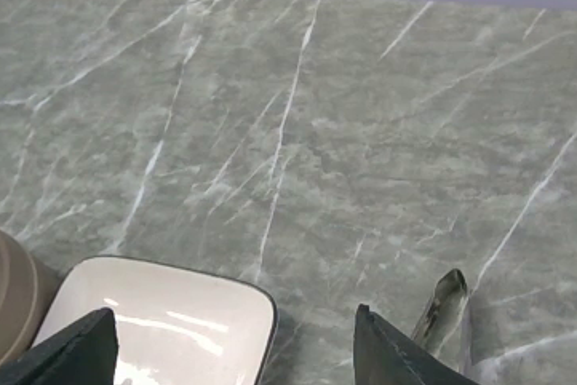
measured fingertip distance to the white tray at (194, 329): 24 centimeters
